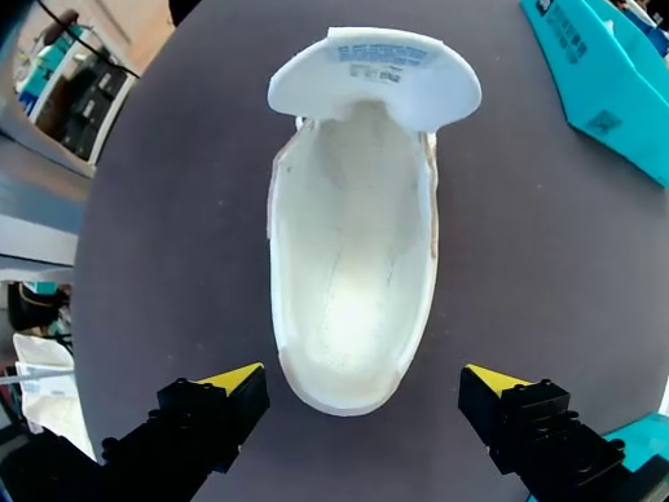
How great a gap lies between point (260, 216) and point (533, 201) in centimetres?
26.4

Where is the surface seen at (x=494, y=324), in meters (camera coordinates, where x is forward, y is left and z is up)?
(0.203, -0.140, -0.063)

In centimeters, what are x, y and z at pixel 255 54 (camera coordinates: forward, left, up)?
(27.6, 10.9, 25.3)

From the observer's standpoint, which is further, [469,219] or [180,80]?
[180,80]

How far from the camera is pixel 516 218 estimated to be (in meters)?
0.216

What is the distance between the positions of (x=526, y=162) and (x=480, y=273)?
136mm

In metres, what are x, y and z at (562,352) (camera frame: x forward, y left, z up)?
(0.190, -0.228, -0.100)

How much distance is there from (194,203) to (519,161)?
0.333 metres

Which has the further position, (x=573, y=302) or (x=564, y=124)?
(x=564, y=124)

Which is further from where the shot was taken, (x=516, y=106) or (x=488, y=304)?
(x=516, y=106)

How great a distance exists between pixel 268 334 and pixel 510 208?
24.9 cm

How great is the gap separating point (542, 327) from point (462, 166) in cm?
17.6

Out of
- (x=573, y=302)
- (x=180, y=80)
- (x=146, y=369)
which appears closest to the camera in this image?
(x=573, y=302)

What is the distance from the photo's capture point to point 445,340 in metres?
0.206

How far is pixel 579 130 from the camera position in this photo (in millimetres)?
222

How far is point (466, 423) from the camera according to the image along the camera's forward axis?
0.191m

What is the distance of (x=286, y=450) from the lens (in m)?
0.202

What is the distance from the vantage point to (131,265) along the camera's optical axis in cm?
24.5

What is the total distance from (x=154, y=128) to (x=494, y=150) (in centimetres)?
40.2

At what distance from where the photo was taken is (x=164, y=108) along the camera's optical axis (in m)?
0.277

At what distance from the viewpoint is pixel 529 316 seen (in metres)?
0.200

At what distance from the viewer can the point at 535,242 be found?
0.210 metres

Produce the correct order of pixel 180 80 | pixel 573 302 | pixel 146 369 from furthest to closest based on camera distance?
pixel 180 80 > pixel 146 369 > pixel 573 302
